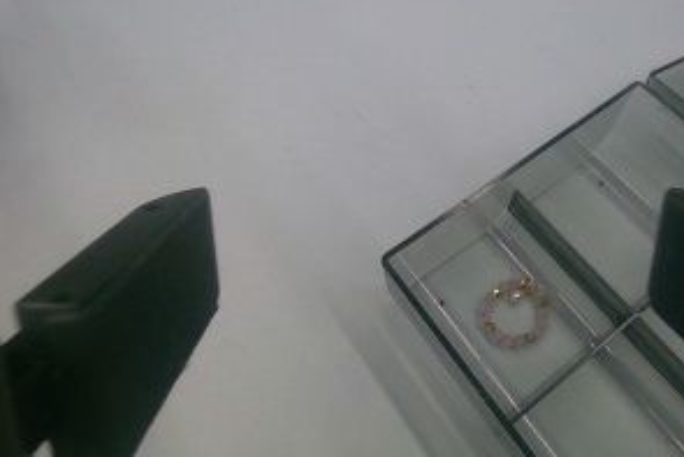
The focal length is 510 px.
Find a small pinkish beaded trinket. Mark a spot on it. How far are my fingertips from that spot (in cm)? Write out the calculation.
Where the fingertips would meet: at (419, 207), depth ≈ 11.2 cm
Small pinkish beaded trinket: at (515, 288), depth ≈ 19.8 cm
Forward = object depth − fingertip depth = 19.8 − 11.2 = 8.6 cm
Right of the fingertips ≈ 4.5 cm
Down from the fingertips ≈ 3.7 cm
Straight-line distance = √(forward² + right² + down²) = √(8.6² + 4.5² + 3.7²) = 10.4 cm
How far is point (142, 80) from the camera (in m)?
0.262
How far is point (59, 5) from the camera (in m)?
0.293
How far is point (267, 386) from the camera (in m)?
0.187
